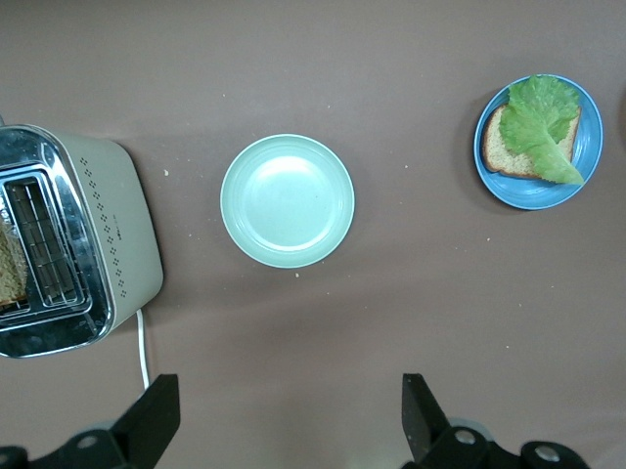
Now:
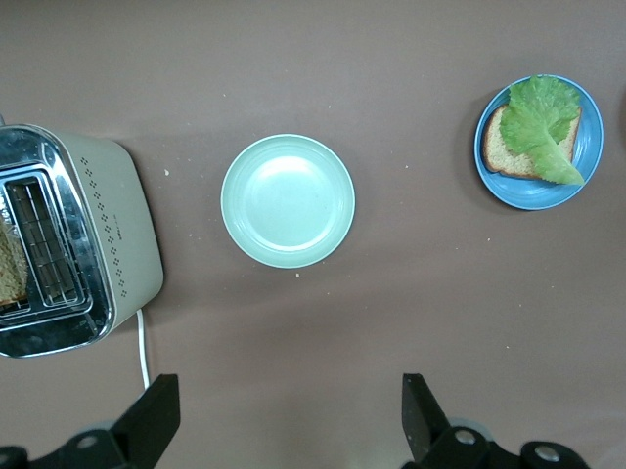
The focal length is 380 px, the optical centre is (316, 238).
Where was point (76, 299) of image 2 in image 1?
[76, 299]
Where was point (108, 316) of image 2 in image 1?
[107, 316]
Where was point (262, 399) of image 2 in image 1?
[262, 399]
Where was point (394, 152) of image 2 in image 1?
[394, 152]
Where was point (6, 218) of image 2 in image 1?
[5, 218]
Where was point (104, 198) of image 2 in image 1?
[103, 198]
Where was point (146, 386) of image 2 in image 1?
[146, 386]
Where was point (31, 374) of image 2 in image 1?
[31, 374]
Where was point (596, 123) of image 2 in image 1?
[595, 123]
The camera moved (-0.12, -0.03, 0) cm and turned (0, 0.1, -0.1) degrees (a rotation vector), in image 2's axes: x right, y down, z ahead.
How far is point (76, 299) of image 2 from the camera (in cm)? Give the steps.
Same point in image 1: (76, 299)
Lens distortion: small
Corrected for the turn = (76, 299) rotated by (0, -0.1, 0.1) degrees = (75, 299)
Parallax in x = 75 - 76 = -1 px, too small to triangulate
Depth by eye ≈ 41.2 cm
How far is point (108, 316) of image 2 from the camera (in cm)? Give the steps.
Same point in image 1: (107, 316)
Lens distortion: small
Corrected for the turn = (107, 316) rotated by (0, -0.1, 0.1) degrees = (106, 316)
Parallax in x = 106 - 108 = -2 px, too small to triangulate
Depth by eye ≈ 42.2 cm
